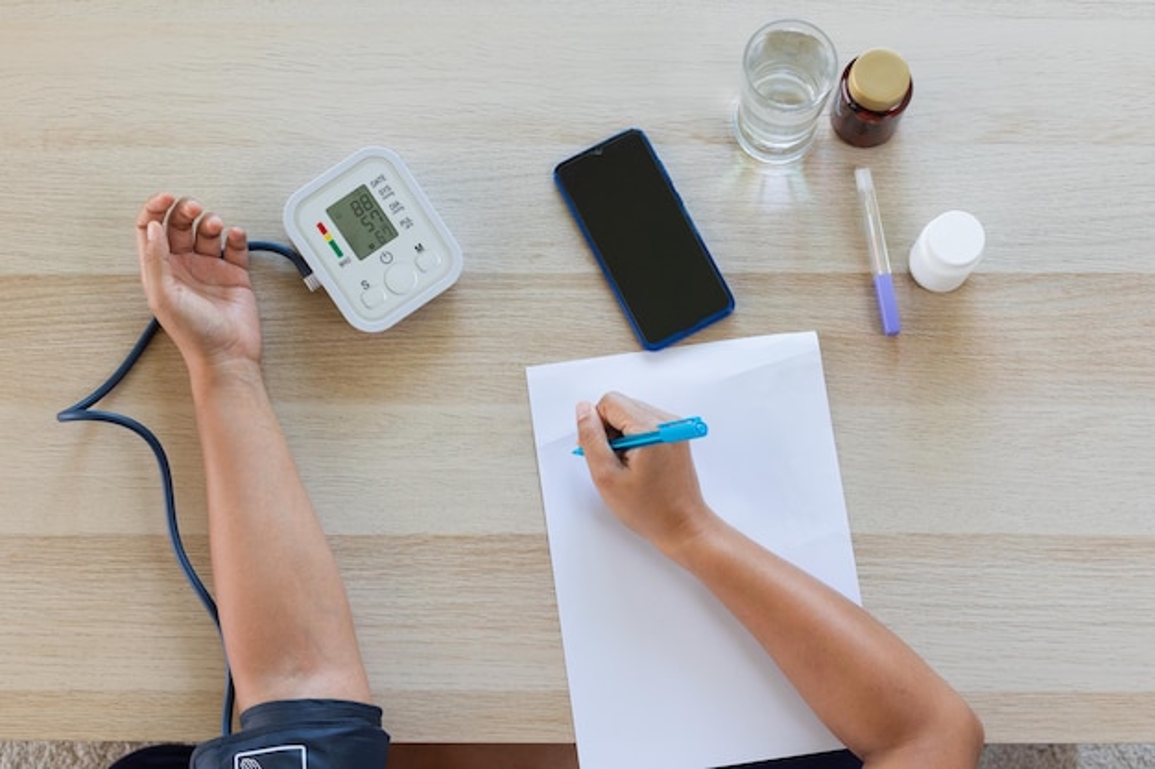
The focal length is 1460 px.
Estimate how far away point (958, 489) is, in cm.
101.3
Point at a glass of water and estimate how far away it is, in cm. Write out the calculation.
Location: (785, 89)
Opposite edges: (766, 161), (801, 21)
Apparent size = sqrt((801 - 766)**2 + (161 - 21)**2) = 144 px
Actual size ~ 10.3 cm
Depth = focal length * actual size / apparent size = 1460 * 10.3 / 144 = 104.4 cm
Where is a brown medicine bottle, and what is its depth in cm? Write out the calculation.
Location: (871, 98)
Opposite edges: (851, 142), (892, 50)
Apparent size = sqrt((892 - 851)**2 + (142 - 50)**2) = 101 px
Actual size ~ 6.9 cm
Depth = focal length * actual size / apparent size = 1460 * 6.9 / 101 = 99.7 cm
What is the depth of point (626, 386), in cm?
103.3
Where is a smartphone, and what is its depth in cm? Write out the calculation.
Location: (644, 238)
Opposite edges: (593, 146), (694, 331)
Apparent size = sqrt((694 - 593)**2 + (331 - 146)**2) = 211 px
Actual size ~ 15.1 cm
Depth = focal length * actual size / apparent size = 1460 * 15.1 / 211 = 104.5 cm
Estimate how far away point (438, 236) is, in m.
1.033
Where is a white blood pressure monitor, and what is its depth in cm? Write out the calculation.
Location: (373, 238)
Opposite edges: (325, 172), (419, 305)
Apparent size = sqrt((419 - 325)**2 + (305 - 172)**2) = 163 px
Actual size ~ 11.5 cm
Depth = focal length * actual size / apparent size = 1460 * 11.5 / 163 = 103.0 cm
